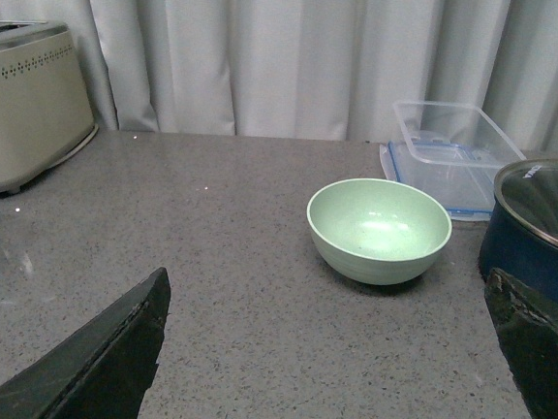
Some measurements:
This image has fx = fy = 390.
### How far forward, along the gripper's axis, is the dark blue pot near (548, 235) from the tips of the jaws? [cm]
15.9 cm.

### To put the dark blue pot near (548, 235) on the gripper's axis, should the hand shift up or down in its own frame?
Down.

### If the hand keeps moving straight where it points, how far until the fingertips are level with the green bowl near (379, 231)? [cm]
27.0 cm.

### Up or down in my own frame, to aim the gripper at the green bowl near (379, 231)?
Down.

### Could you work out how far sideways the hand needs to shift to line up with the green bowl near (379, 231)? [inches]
Right by 3.6 in.

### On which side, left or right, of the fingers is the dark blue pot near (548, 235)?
Right.

